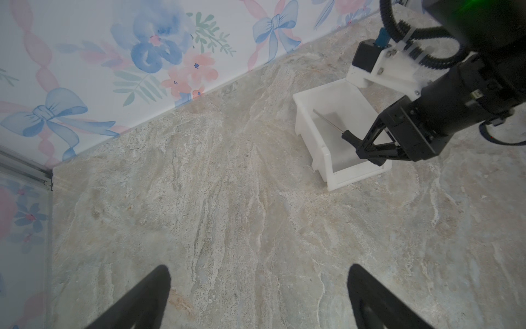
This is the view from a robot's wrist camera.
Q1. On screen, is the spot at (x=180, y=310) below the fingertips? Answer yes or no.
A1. yes

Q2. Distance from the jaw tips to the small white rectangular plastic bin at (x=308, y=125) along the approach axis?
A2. about 0.256 m

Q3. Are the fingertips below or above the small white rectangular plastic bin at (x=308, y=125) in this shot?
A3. below

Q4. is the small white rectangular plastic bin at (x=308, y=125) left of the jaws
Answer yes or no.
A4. no

